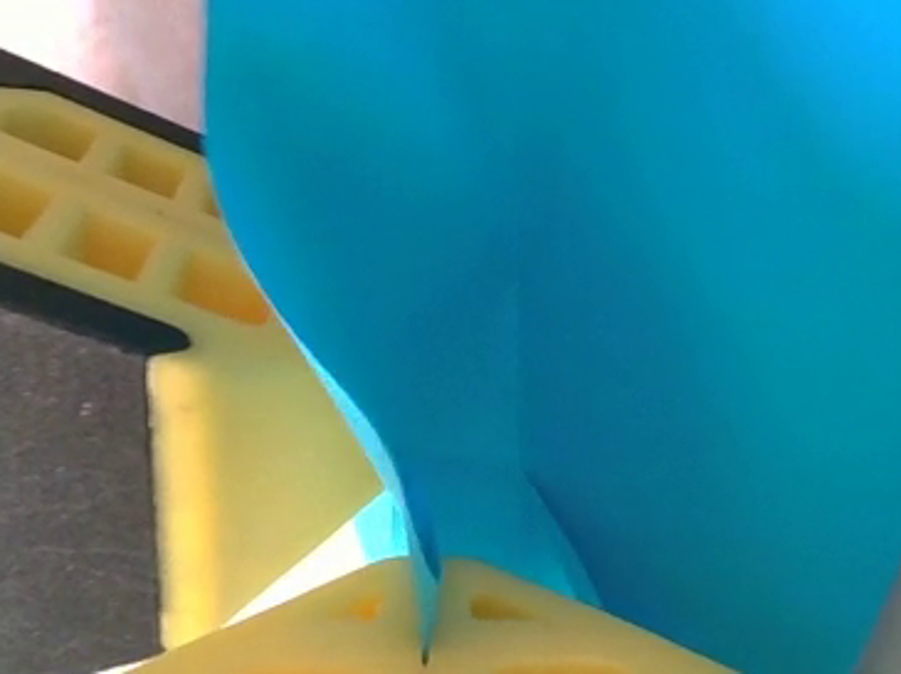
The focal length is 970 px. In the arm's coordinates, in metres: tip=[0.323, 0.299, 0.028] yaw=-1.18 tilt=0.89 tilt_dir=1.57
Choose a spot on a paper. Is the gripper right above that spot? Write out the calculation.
Paper: pixel (672, 55)
Where the gripper would land: (536, 558)
Offset right in the picture ≈ 0.013 m
Offset up in the picture ≈ 0.053 m
Picture right, in the arm's axes = (cos(yaw), sin(yaw)) = (cos(-1.18), sin(-1.18)) = (0.381, -0.925)
Picture up, in the arm's axes = (-sin(yaw), cos(yaw)) = (0.925, 0.381)
Move = offset right × picture right + offset up × picture up = 0.013 × (0.381, -0.925) + 0.053 × (0.925, 0.381) = (0.054, 0.008) m
New position = tip + move = (0.323, 0.299) + (0.054, 0.008) = (0.377, 0.307) m
Distance to move = √(0.054² + 0.008²) = 0.055 m
Lined up (within 0.02 m)? 0.055 ≥ 0.02, so no
